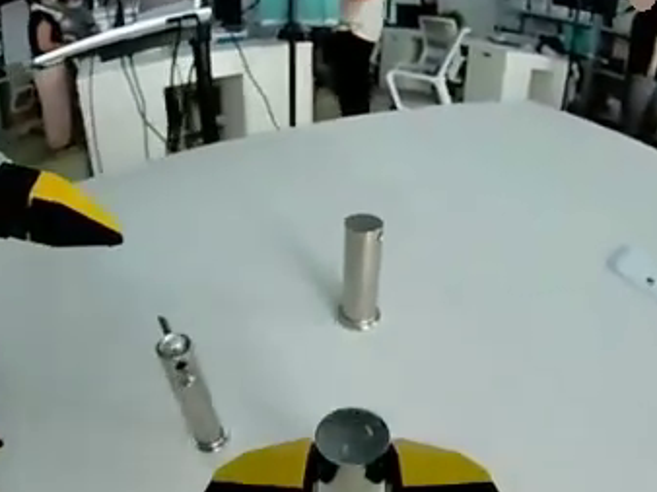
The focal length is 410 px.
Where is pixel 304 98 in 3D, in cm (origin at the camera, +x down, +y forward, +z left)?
(-76.9, 205.0, 12.6)

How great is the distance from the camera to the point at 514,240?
31.8 centimetres

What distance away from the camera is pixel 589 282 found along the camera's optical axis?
268 millimetres

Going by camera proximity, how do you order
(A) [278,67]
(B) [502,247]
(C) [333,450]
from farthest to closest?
(A) [278,67] > (B) [502,247] > (C) [333,450]

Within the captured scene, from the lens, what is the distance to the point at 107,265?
0.283 m

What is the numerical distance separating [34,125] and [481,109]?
14.826 feet

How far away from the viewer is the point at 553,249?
1.004ft

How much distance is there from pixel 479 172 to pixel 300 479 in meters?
0.424

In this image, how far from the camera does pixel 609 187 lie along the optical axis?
1.429 feet

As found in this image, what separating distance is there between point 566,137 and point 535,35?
5.160m

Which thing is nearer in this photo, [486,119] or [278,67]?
[486,119]

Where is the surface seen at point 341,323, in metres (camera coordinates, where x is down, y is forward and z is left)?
(0.045, 0.236, -0.007)

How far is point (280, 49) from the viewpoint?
1829 mm

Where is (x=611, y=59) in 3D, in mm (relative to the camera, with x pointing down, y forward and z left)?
(-2305, 3775, -3421)

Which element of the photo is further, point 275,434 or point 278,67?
point 278,67

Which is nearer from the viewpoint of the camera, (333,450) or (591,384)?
(333,450)

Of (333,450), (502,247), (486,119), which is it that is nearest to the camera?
(333,450)

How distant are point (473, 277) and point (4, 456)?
0.309 metres

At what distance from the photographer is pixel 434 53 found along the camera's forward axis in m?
3.334

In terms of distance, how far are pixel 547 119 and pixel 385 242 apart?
62.7cm

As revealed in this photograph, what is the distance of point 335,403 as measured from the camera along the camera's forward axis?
7.40 inches

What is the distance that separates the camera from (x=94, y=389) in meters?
0.185

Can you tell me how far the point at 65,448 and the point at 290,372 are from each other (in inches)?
4.90
